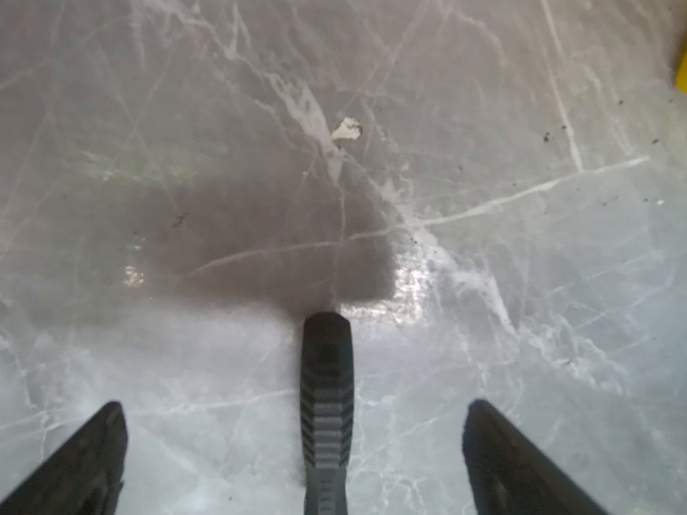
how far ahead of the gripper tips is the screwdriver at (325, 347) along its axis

Roughly 2.0cm

